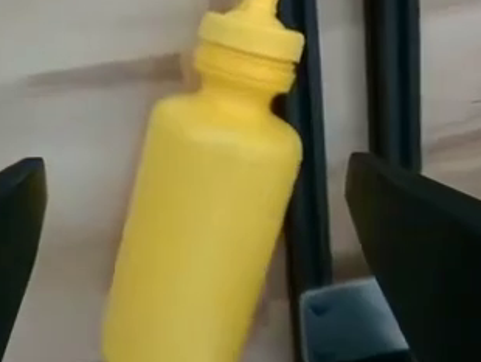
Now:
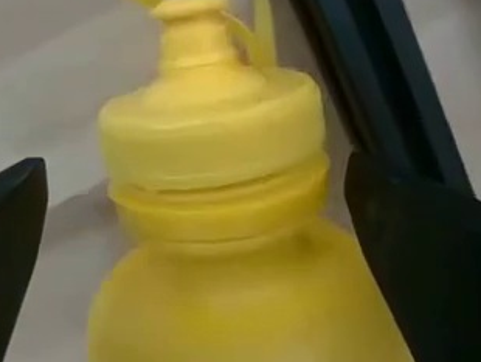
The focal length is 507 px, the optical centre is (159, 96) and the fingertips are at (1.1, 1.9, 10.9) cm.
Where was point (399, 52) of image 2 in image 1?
[309, 37]
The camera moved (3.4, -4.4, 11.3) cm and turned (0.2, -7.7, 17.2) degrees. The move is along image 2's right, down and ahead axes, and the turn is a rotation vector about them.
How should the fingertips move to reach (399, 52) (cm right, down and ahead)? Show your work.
Match in image 1: (309, 37)
Lens distortion: small
Without the rotation = (309, 37) rotated by (-0.2, 7.7, -17.2) degrees = (360, -18)
Parallax in y = -18 - 52 = -70 px
Pixels from centre = -18 - 96 = -114 px
Depth = (focal length * move down - pixels from centre * move ahead) / parallax = (507 * (-4.4) - (-114) * 11.3) / (-70) = (-2230.8 - (-1288.2)) / (-70) = -942.6 / (-70) = 13.5 cm
Right of the camera = (x - centre x) * depth / focal length = (399 - 159) * 13.5 / 507 = 6.4 cm
Down from the camera = (y - centre y) * depth / focal length = (52 - 96) * 13.5 / 507 = -1.2 cm
Offset = (right, down, depth) - fingertips = (6.4, -1.2, 13.5) - (1.1, 1.9, 10.9) = (5.3, -3.1, 2.6) cm
Is that point where the fingertips would close? no
